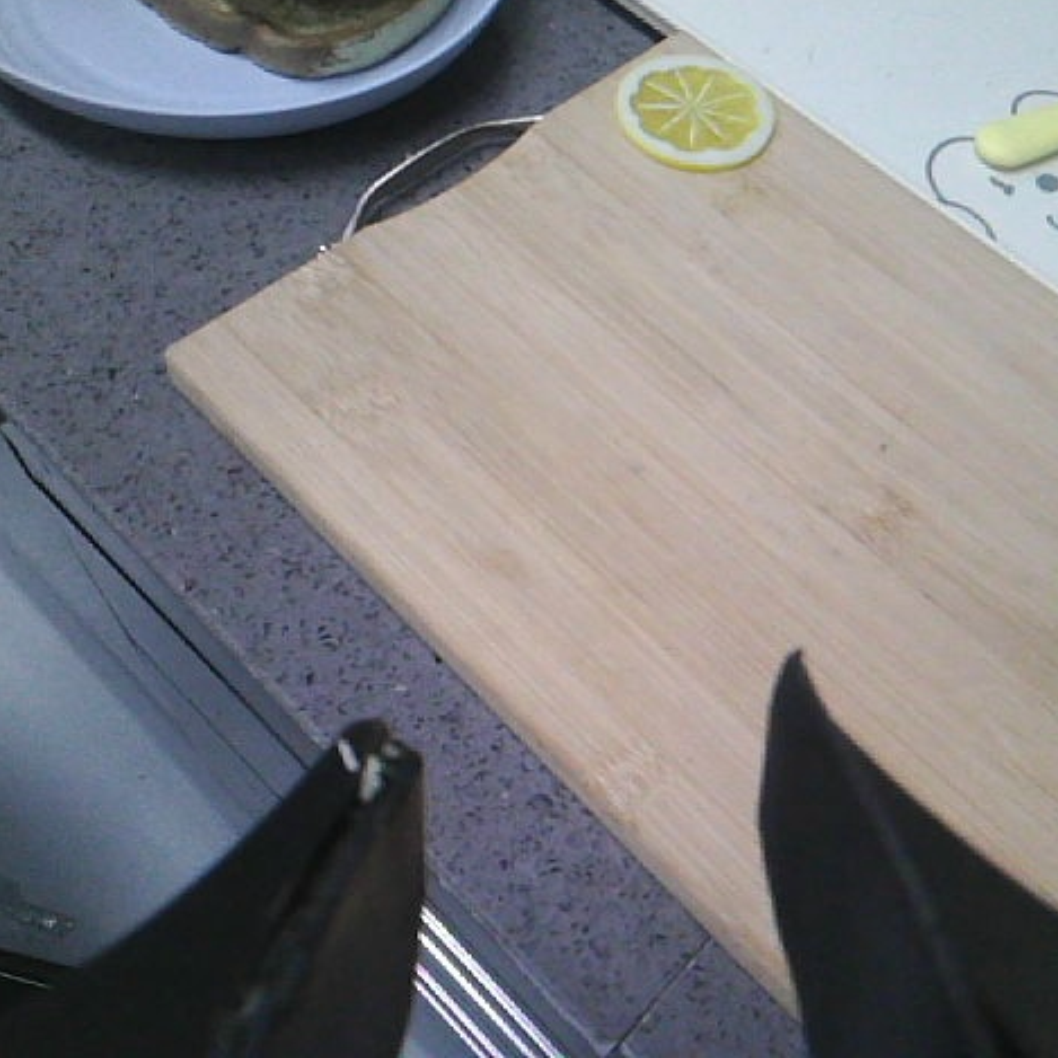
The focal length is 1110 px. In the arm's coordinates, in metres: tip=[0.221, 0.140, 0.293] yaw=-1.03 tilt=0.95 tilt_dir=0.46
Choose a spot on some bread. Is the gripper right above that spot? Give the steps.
Bread: pixel (307, 25)
Spot straight below the gripper: (513, 1032)
Error right in the picture ≈ -0.081 m
Error up in the picture ≈ 0.332 m
Picture right, in the arm's axes = (cos(yaw), sin(yaw)) = (cos(-1.03), sin(-1.03)) = (0.515, -0.857)
Picture up, in the arm's axes = (-sin(yaw), cos(yaw)) = (0.857, 0.515)
Move = error right × picture right + error up × picture up = -0.081 × (0.515, -0.857) + 0.332 × (0.857, 0.515) = (0.243, 0.240) m
Goal = tip + move = (0.221, 0.140) + (0.243, 0.240) = (0.464, 0.380) m
Distance to move = √(0.243² + 0.240²) = 0.342 m
Lined up (within 0.02 m)? 0.342 ≥ 0.02, so no
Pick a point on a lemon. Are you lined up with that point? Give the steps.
Lemon: pixel (693, 111)
Spot straight below the gripper: (513, 1032)
Error right in the picture ≈ 0.061 m
Error up in the picture ≈ 0.303 m
Picture right, in the arm's axes = (cos(yaw), sin(yaw)) = (cos(-1.03), sin(-1.03)) = (0.515, -0.857)
Picture up, in the arm's axes = (-sin(yaw), cos(yaw)) = (0.857, 0.515)
Move = error right × picture right + error up × picture up = 0.061 × (0.515, -0.857) + 0.303 × (0.857, 0.515) = (0.291, 0.104) m
Goal = tip + move = (0.221, 0.140) + (0.291, 0.104) = (0.512, 0.244) m
Distance to move = √(0.291² + 0.104²) = 0.309 m
Lined up (within 0.02 m)? 0.309 ≥ 0.02, so no
